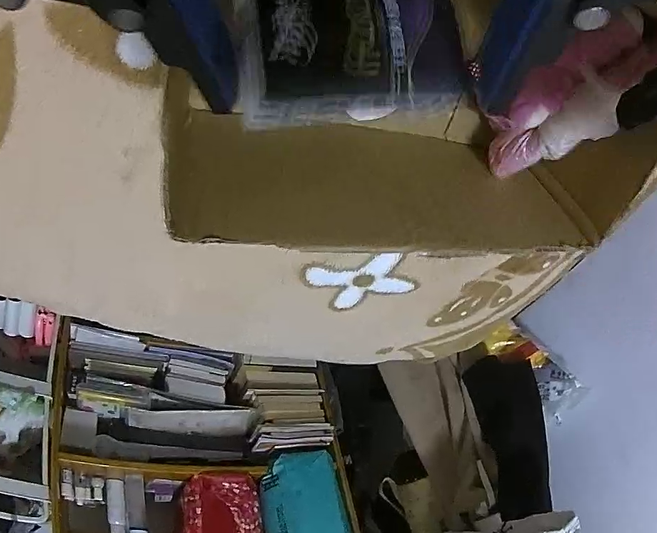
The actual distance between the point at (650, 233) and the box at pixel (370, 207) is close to 1.180 m.
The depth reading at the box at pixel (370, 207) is 0.208 m.
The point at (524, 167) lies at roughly 0.258 m from the camera.
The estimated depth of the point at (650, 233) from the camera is 0.994 m.
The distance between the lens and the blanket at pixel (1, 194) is 0.256 m.
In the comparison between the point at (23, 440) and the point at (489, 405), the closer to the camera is the point at (23, 440).
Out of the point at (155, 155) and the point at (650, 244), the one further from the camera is the point at (650, 244).
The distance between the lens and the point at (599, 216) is 0.231 m.
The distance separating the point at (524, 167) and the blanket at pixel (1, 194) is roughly 0.369 m.
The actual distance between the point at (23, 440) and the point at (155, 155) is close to 0.897 m.
